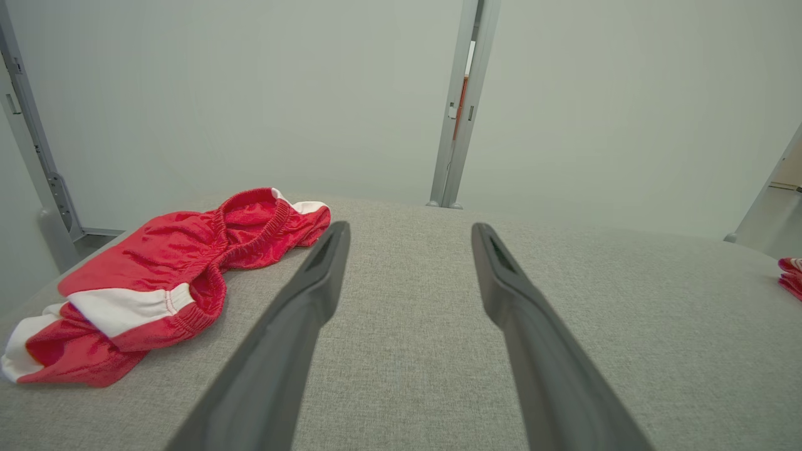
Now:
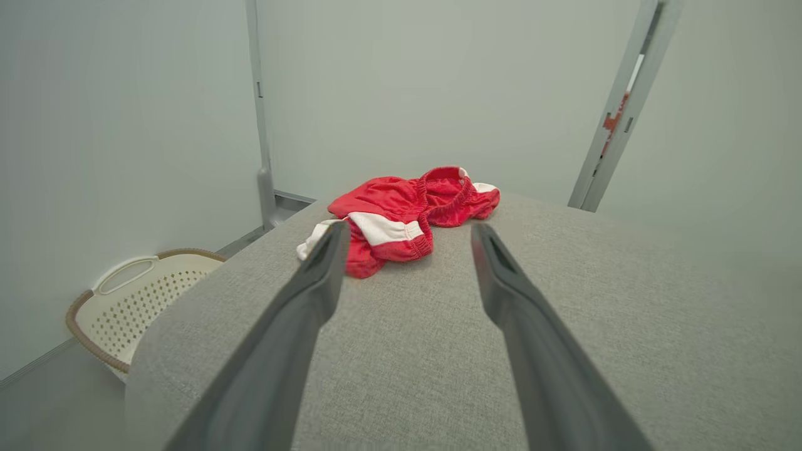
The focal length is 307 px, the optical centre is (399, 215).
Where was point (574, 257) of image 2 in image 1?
[409, 276]
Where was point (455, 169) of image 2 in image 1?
[266, 190]
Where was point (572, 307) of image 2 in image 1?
[400, 349]
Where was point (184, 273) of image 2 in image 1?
out of view
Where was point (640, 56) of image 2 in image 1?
[472, 43]
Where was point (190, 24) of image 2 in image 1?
out of view
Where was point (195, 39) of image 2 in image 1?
out of view
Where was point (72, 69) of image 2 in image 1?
out of view
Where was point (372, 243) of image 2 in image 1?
[109, 334]
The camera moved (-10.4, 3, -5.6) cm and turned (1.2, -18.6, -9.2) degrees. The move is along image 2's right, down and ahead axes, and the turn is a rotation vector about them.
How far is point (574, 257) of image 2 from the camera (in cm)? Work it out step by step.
In image 1: (409, 276)
Lens distortion: small
With the camera's turn undone = (409, 276) rotated by (-1.2, 18.6, 9.2) degrees = (502, 296)
Shift in x = 502 - 574 = -72 px
Pixels from centre = 502 - 399 = 103 px
Depth = (focal length * move right - pixels from centre * move ahead) / shift = (307 * (-10.4) - 103 * (-5.6)) / (-72) = (-3192.8 - (-576.8)) / (-72) = -2616 / (-72) = 36.3 cm
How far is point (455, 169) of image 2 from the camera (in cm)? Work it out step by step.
In image 1: (266, 190)
Lens distortion: small
With the camera's turn undone = (266, 190) rotated by (-1.2, 18.6, 9.2) degrees = (377, 187)
Shift in x = 377 - 455 = -78 px
Pixels from centre = 377 - 399 = -22 px
Depth = (focal length * move right - pixels from centre * move ahead) / shift = (307 * (-10.4) - (-22) * (-5.6)) / (-78) = (-3192.8 - 123.2) / (-78) = -3316 / (-78) = 42.5 cm
